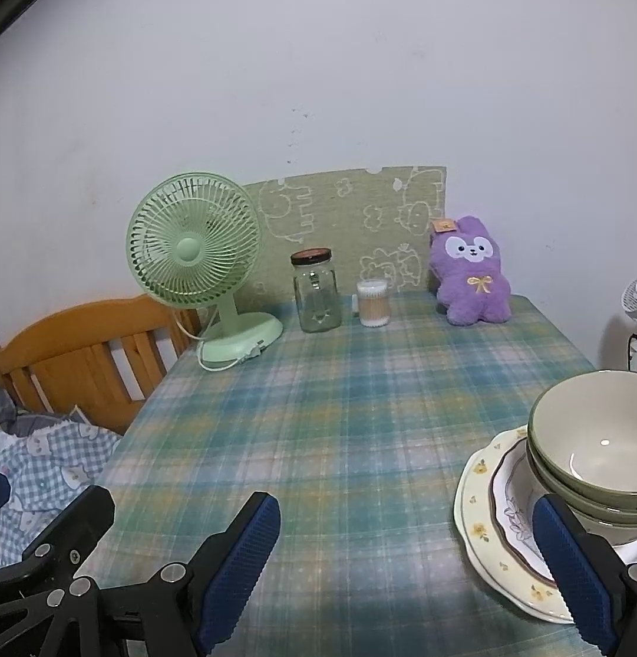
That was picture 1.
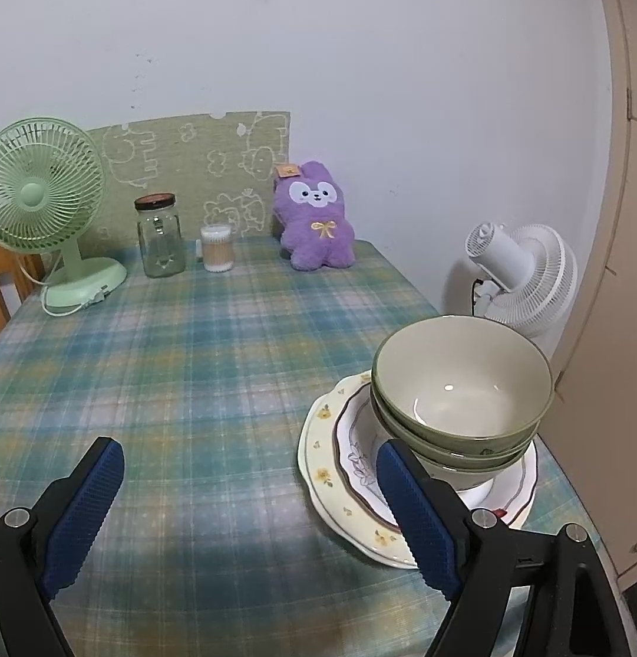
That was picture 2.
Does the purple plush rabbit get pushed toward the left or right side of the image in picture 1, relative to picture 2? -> right
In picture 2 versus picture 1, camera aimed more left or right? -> right
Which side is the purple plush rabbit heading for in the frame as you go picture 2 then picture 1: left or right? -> right
